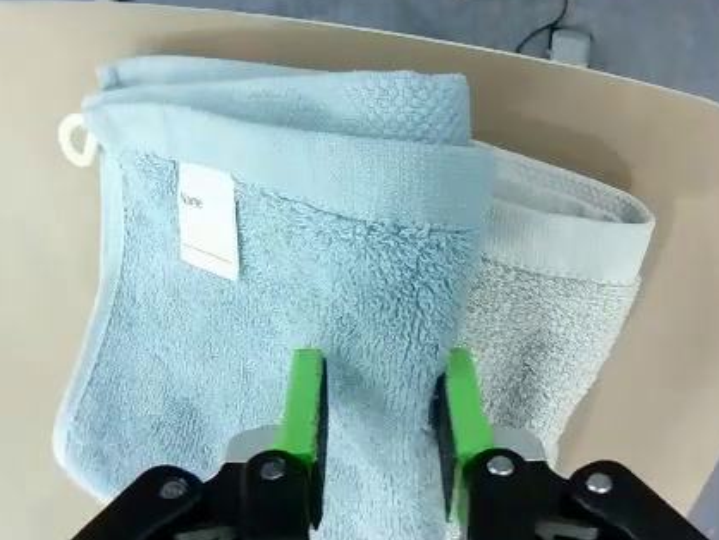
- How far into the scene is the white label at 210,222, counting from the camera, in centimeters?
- 19 centimeters
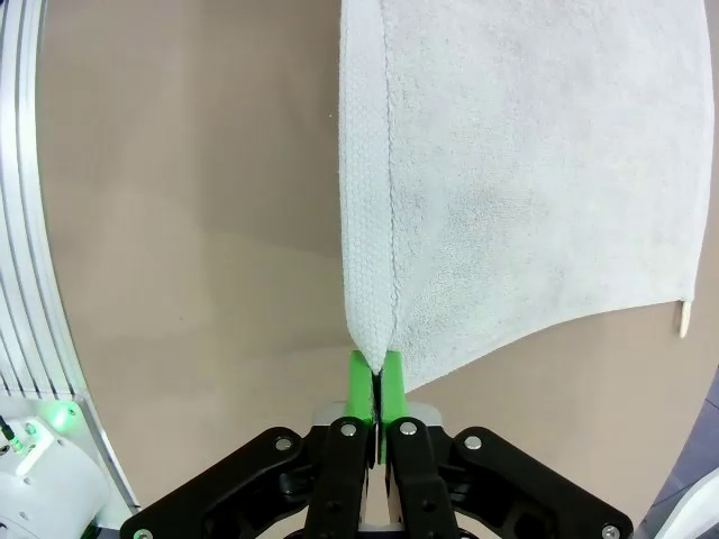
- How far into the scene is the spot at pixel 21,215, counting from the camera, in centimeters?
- 31 centimeters
